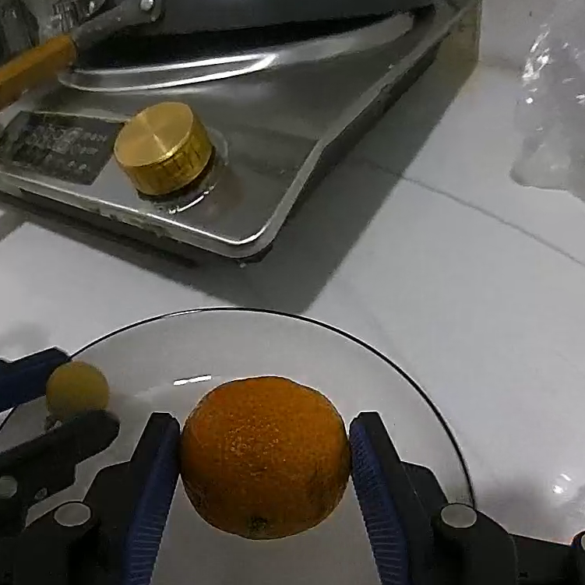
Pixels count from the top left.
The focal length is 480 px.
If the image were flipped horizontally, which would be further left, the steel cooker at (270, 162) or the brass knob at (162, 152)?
the steel cooker

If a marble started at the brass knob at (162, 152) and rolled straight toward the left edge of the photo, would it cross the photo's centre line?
no

